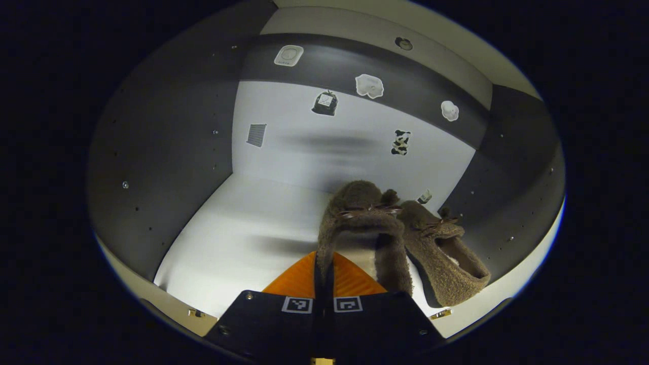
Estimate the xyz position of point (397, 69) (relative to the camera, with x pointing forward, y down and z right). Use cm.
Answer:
(16.4, -19.4, 11.0)

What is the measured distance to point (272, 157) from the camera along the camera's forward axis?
259 mm

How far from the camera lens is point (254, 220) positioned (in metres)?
0.218

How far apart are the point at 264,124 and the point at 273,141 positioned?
3.6cm

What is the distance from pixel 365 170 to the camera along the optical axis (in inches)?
10.68

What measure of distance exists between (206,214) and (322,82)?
273 millimetres

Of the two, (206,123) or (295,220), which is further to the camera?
(295,220)

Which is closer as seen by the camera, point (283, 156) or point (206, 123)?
point (206, 123)

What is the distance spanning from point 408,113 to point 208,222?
0.351 m

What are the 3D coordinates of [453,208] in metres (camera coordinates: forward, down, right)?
(0.278, 0.063, 0.294)

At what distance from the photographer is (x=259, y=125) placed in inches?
8.90

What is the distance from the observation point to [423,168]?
264mm

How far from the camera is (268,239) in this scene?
0.202 metres

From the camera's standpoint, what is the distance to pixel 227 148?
23.0cm

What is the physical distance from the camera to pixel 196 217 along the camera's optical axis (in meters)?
0.175

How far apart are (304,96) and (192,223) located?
0.261 meters
